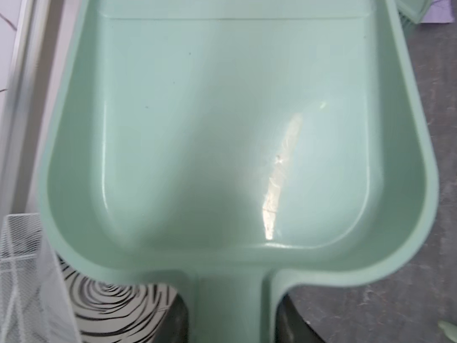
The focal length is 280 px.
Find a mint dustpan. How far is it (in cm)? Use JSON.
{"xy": [239, 173], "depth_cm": 12.6}
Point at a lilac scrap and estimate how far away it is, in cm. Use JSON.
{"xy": [439, 14], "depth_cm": 39.0}
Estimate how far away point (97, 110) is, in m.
0.13
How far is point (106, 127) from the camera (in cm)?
13.3
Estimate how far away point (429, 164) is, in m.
0.10
